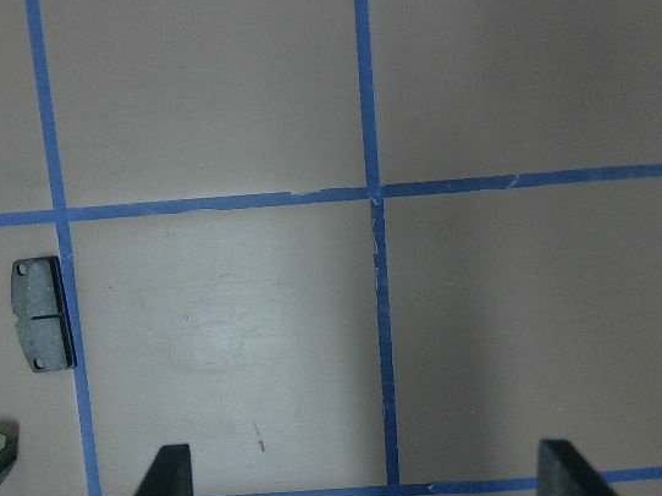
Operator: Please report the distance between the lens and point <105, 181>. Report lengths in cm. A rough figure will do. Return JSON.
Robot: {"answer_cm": 43}
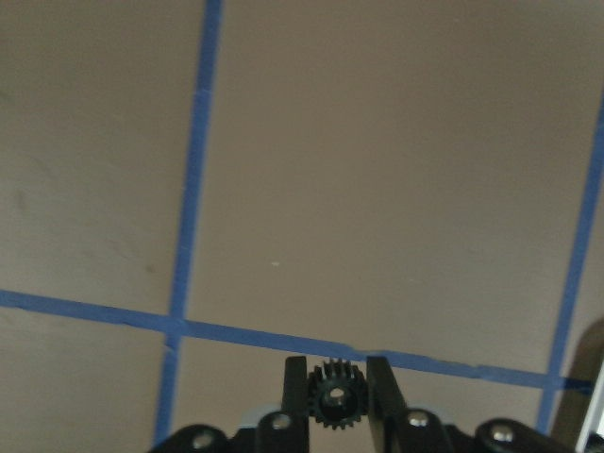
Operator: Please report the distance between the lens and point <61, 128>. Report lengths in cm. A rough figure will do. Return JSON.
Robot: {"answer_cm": 25}
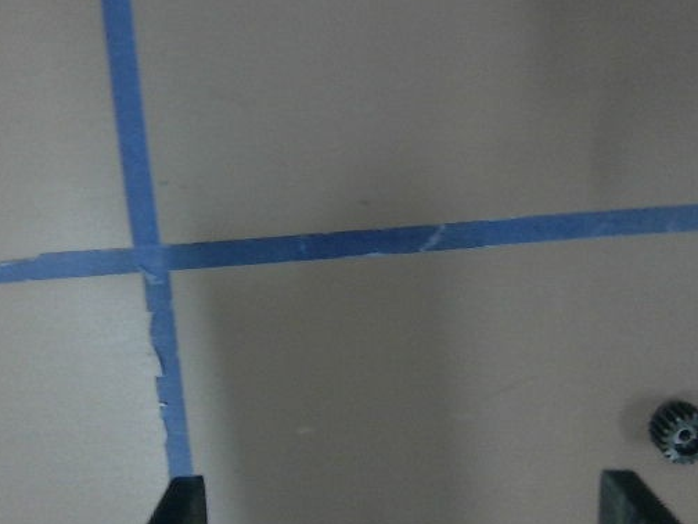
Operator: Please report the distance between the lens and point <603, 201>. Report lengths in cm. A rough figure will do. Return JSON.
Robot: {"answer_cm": 23}
